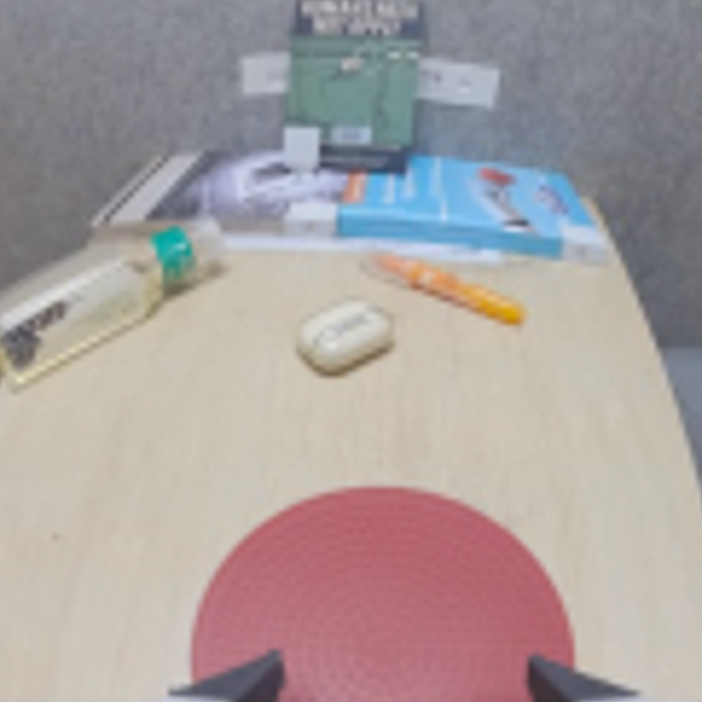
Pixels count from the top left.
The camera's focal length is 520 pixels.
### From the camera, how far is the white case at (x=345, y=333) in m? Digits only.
0.318

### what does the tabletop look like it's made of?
light wood or wood laminate

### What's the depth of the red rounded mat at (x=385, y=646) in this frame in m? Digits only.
0.190

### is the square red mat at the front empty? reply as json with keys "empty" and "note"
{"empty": true, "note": "the mat is round, not square"}

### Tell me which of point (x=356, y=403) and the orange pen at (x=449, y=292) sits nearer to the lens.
point (x=356, y=403)

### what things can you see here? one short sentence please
there's a bottle with a green cap, a small off-white rounded object, an orange pen-like item, some books or boxes at the back and a round red mat, all on a table.

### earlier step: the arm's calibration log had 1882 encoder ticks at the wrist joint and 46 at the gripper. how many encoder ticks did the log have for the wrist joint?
the log had 1882 encoder ticks for the wrist joint.

